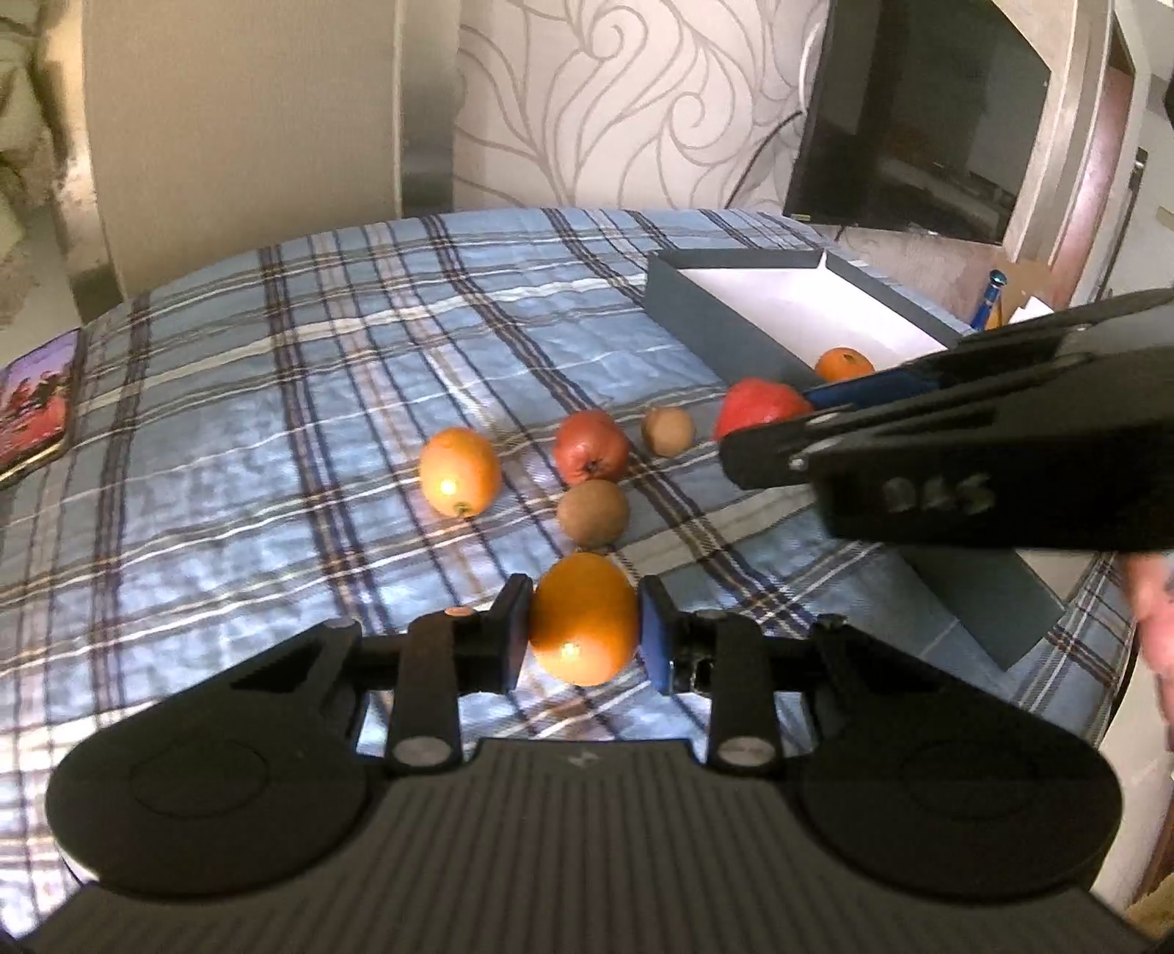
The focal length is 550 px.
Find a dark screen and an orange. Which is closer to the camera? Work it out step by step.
Dark screen: at (918, 111), depth ~ 62.3 cm
Orange: at (584, 621), depth ~ 13.1 cm
Depths: 13.1 < 62.3
Closer: orange
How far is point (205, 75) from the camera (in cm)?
28.1
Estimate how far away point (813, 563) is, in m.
0.201
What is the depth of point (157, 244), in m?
0.348
